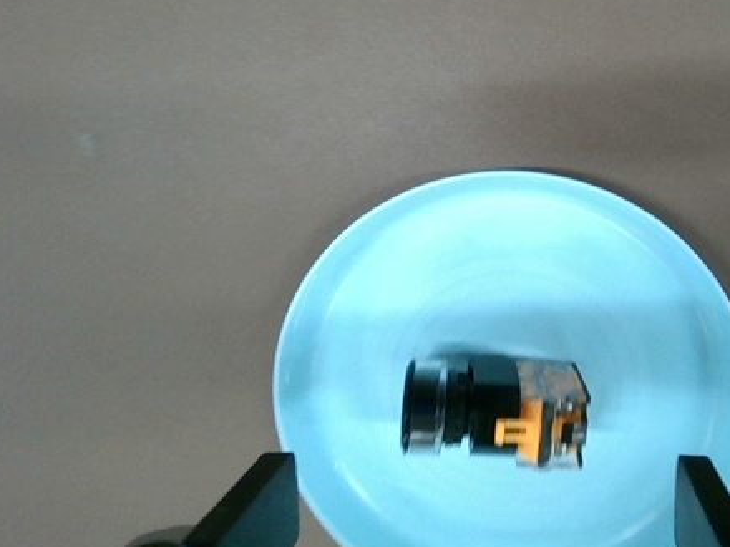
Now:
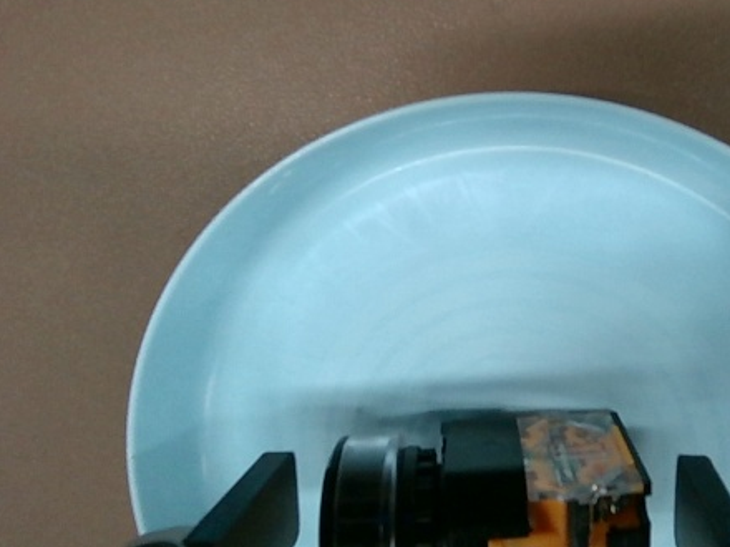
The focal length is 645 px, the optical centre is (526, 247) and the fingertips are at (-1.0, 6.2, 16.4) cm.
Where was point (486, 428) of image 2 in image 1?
[497, 363]
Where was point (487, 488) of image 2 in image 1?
[498, 393]
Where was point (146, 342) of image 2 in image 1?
[298, 294]
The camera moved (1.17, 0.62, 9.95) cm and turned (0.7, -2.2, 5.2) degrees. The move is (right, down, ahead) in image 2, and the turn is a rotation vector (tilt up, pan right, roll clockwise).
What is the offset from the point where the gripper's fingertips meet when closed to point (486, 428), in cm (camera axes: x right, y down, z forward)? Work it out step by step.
Same point in image 1: (497, 363)
Lens distortion: small
With the camera's turn undone = (497, 363) rotated by (-0.7, 2.2, -5.2) degrees = (533, 372)
Disparity in y = 372 − 428 = -56 px
Pixels from centre = 372 − 247 = 125 px
Depth = (focal length × move down − pixels from centre × move ahead) / disparity = (645 × 0.62 − 125 × 9.95) / (-56) = (399.9 − 1243.75) / (-56) = -843.85 / (-56) = 15.1 cm
Right of the camera = (x − centre x) × depth / focal length = (486 − 526) × 15.1 / 645 = -0.9 cm
Down from the camera = (y − centre y) × depth / focal length = (428 − 247) × 15.1 / 645 = 4.2 cm
From the fingertips = (right, down, depth) − fingertips = (-0.9, 4.2, 15.1) − (-1.0, 6.2, 16.4) = (0.1, -2.0, -1.3) cm
Between the fingers? no
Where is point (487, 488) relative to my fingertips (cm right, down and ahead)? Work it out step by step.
Same point in image 1: (498, 393)
Lens distortion: small
With the camera's turn undone = (498, 393) rotated by (-0.7, 2.2, -5.2) degrees = (536, 402)
Disparity in y = 402 − 488 = -86 px
Pixels from centre = 402 − 247 = 155 px
Depth = (focal length × move down − pixels from centre × move ahead) / disparity = (645 × 0.62 − 155 × 9.95) / (-86) = (399.9 − 1542.25) / (-86) = -1142.35 / (-86) = 13.3 cm
Right of the camera = (x − centre x) × depth / focal length = (487 − 526) × 13.3 / 645 = -0.8 cm
Down from the camera = (y − centre y) × depth / focal length = (488 − 247) × 13.3 / 645 = 5.0 cm
From the fingertips = (right, down, depth) − fingertips = (-0.8, 5.0, 13.3) − (-1.0, 6.2, 16.4) = (0.2, -1.2, -3.1) cm
Between the fingers? maybe
